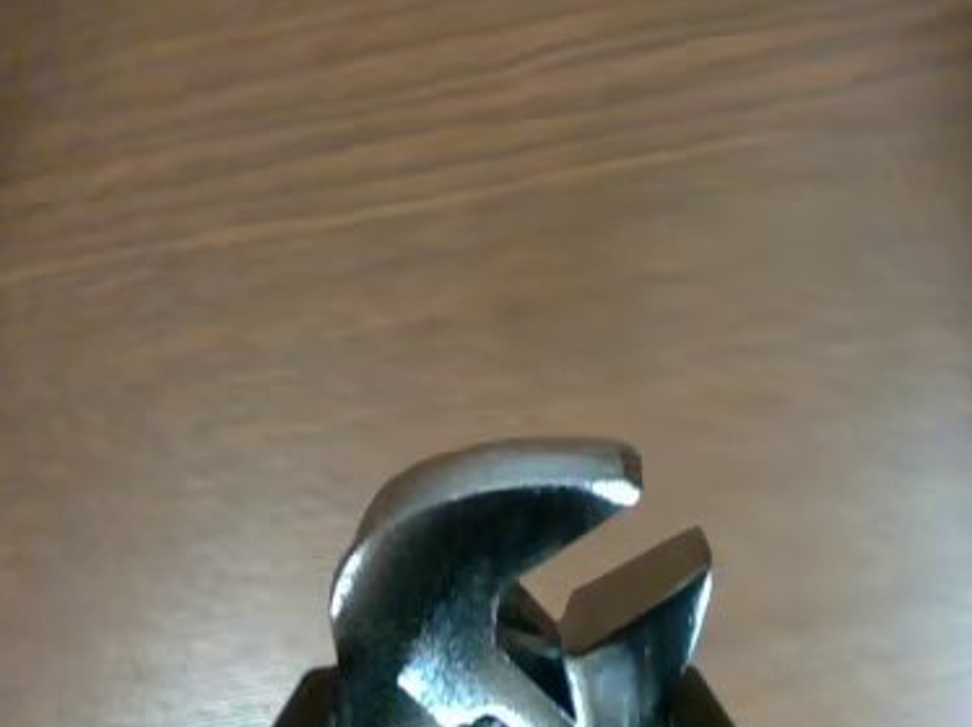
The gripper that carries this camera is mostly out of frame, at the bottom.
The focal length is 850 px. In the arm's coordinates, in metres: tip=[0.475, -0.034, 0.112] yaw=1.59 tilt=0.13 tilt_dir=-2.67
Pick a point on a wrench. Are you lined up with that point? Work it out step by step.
Wrench: at (479, 549)
Going straight down, the gripper lands at: (513, 720)
Offset right in the image ≈ -0.004 m
Offset up in the image ≈ 0.022 m
Image right, in the arm's axes = (cos(yaw), sin(yaw)) = (cos(1.59), sin(1.59)) = (-0.019, 1.000)
Image up, in the arm's axes = (-sin(yaw), cos(yaw)) = (-1.000, -0.019)
Move = offset right × image right + offset up × image up = -0.004 × (-0.019, 1.000) + 0.022 × (-1.000, -0.019) = (-0.022, -0.004) m
Goal = tip + move = (0.475, -0.034) + (-0.022, -0.004) = (0.453, -0.038) m
Length of the move = √((-0.022)² + (-0.004)²) = 0.022 m
Lined up (within 0.02 m)? 0.022 ≥ 0.02, so no
